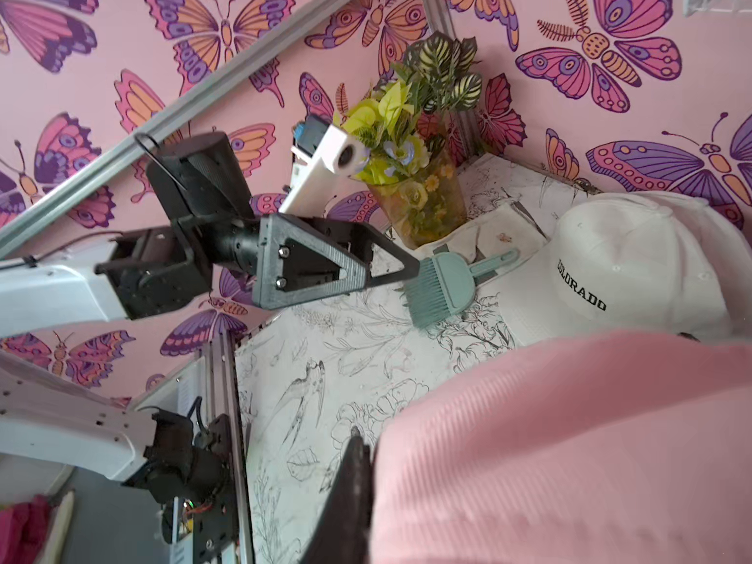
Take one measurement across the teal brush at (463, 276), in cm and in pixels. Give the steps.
True size ~ 19.5 cm
Endpoints: (407, 301), (518, 253)
Apparent size = sqrt((518 - 407)**2 + (301 - 253)**2) = 121 px
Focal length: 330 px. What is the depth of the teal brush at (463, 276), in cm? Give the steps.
Depth = focal length * true size / apparent size = 330 * 19.5 / 121 = 53.2 cm
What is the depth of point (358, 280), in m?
0.234
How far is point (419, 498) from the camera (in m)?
0.068
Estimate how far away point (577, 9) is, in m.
0.428
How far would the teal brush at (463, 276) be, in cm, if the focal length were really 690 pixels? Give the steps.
Depth = focal length * true size / apparent size = 690 * 19.5 / 121 = 111.2 cm
